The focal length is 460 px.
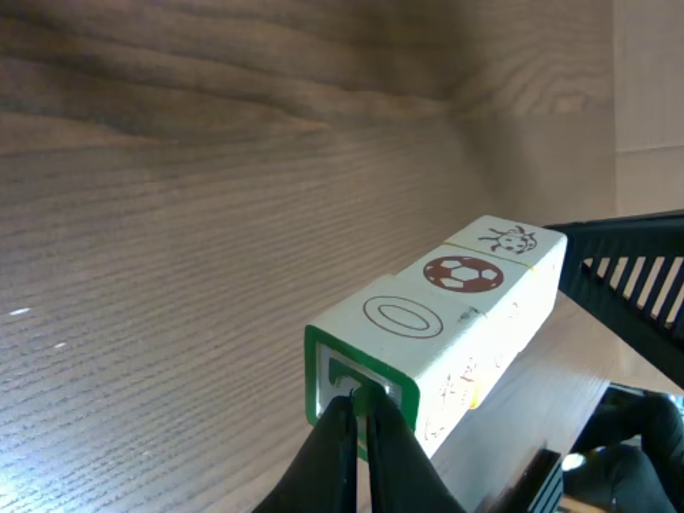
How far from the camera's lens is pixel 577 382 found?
2.084ft

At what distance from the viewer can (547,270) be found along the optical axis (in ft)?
0.421

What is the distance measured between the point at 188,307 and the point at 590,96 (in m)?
0.628

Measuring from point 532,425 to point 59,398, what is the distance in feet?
1.599

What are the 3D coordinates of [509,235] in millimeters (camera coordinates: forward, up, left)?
(135, 6, -50)

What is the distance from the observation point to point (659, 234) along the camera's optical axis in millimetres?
131

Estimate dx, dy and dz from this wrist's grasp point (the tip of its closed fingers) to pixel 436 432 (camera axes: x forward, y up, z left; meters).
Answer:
(0.000, -0.003, -0.016)

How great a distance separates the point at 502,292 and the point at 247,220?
0.477ft

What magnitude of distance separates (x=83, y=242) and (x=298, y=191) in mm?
107

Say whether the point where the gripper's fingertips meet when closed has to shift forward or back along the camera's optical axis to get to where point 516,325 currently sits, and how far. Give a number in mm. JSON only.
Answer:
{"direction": "forward", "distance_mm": 20}

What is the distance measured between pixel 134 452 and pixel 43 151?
120mm

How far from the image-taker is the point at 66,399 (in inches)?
6.73

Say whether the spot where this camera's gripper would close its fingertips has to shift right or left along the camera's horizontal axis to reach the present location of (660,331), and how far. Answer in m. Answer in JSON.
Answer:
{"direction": "right", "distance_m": 0.097}

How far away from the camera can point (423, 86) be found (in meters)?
0.327

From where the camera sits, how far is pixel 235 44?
21.5 centimetres

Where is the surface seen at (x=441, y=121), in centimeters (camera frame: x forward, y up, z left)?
(34.4, 10.1, -7.5)

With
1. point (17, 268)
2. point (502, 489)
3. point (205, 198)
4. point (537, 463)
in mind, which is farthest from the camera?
point (537, 463)

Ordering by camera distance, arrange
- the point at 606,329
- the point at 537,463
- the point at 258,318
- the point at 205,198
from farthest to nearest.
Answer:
the point at 606,329
the point at 537,463
the point at 258,318
the point at 205,198

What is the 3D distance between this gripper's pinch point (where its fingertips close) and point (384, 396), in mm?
9

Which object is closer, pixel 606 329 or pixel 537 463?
pixel 537 463

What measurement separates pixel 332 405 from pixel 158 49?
0.168m

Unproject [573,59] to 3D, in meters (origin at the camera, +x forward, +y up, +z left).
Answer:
(0.555, 0.244, -0.286)

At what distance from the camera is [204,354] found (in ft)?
0.693

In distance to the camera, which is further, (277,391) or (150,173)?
(277,391)

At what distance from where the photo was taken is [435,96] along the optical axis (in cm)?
33.8

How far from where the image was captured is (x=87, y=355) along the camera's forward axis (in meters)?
0.176

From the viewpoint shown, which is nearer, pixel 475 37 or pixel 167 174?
pixel 167 174
